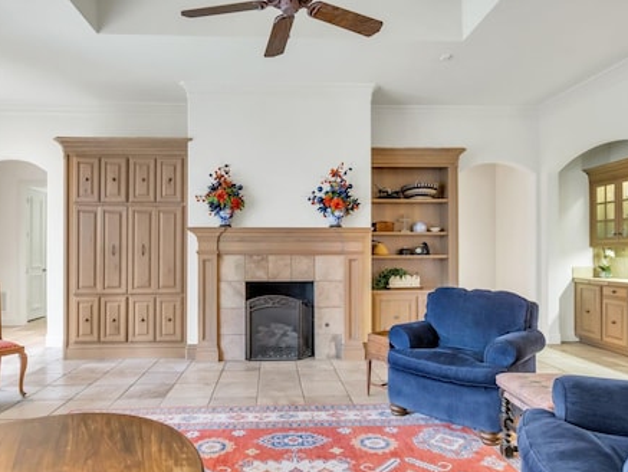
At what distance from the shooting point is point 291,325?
4.82 metres

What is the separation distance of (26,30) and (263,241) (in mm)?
2884

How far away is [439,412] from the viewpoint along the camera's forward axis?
2.84 m

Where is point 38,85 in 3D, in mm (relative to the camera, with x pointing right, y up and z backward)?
(-3121, 1691, -4697)

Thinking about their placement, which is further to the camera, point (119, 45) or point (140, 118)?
point (140, 118)

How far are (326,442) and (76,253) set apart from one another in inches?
148

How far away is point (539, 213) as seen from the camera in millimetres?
5780

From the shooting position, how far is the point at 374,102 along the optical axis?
217 inches

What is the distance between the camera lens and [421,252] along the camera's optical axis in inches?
219

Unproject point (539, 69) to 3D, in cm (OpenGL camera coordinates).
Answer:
(234, 173, -468)

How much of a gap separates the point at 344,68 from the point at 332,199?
4.41ft

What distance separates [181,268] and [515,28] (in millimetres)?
4081

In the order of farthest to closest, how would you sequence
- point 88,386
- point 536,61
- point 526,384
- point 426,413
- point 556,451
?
point 536,61
point 88,386
point 426,413
point 526,384
point 556,451

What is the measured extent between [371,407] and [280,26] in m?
2.82

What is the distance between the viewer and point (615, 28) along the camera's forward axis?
3.85 metres

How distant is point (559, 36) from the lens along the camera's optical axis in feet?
13.0

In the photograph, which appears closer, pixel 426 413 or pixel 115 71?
pixel 426 413

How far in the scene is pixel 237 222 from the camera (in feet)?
15.8

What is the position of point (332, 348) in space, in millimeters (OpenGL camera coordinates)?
(200, -1279, -4802)

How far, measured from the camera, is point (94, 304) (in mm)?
4854

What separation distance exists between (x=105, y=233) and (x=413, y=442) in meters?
4.03

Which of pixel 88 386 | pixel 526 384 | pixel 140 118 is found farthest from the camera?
pixel 140 118

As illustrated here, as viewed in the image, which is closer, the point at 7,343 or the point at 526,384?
the point at 526,384
